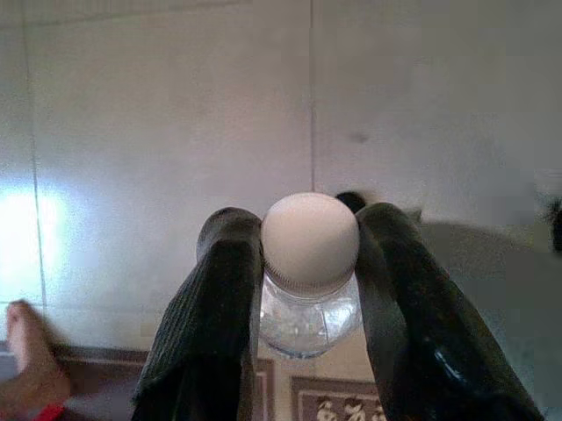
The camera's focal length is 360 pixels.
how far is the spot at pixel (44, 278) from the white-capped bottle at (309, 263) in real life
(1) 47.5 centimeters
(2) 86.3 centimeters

2

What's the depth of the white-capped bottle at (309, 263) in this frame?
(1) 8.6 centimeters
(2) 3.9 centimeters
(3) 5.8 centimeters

1

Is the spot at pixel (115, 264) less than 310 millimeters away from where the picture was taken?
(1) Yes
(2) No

2

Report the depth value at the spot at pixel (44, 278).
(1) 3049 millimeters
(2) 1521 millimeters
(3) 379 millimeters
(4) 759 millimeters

4

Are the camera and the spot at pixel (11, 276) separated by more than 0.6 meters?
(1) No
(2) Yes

2

